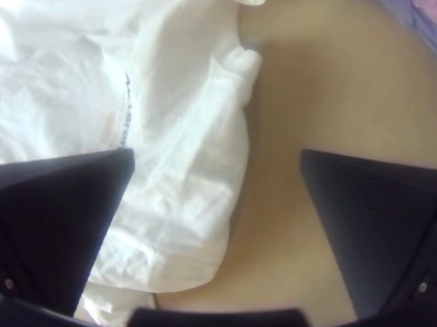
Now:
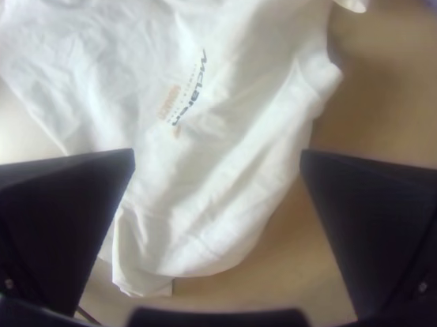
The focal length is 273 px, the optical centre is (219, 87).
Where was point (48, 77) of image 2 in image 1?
[7, 131]
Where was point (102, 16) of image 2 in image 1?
[44, 66]
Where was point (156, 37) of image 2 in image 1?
[90, 74]
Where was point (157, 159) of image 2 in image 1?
hidden
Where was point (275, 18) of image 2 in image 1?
[183, 29]
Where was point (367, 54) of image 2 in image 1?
[282, 39]
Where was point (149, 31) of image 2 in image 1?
[84, 71]
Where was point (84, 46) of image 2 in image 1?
[33, 97]
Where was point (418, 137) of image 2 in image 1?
[361, 103]
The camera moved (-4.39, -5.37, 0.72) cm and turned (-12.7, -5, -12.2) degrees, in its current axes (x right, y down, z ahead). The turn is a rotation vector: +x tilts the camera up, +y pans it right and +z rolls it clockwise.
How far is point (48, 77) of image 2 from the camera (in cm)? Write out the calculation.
Match in image 1: (7, 131)
Lens distortion: too large to triangulate
Depth by eye ≈ 30.7 cm
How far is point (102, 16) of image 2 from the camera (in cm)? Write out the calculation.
Match in image 1: (44, 66)
Lens distortion: too large to triangulate
Depth by eye ≈ 29.9 cm
